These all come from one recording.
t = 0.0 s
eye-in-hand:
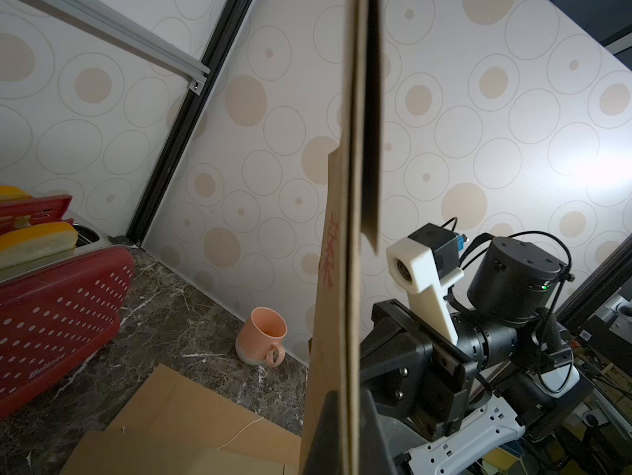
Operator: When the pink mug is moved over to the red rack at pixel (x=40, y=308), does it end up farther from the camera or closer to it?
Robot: closer
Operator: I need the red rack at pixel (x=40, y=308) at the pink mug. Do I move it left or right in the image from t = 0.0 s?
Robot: right
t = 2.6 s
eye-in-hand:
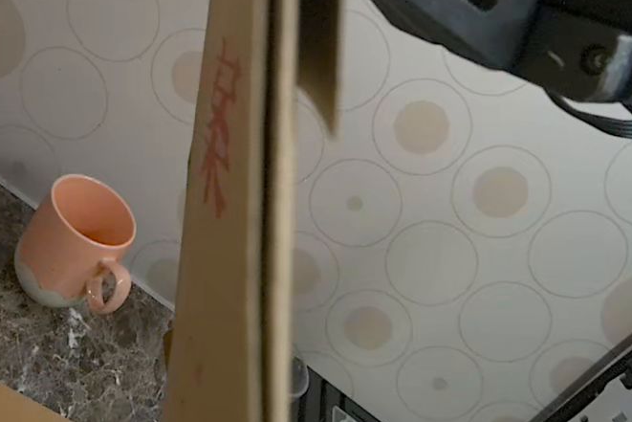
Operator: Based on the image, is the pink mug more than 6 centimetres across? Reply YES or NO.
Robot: YES.
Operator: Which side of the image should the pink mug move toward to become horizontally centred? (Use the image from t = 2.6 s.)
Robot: right
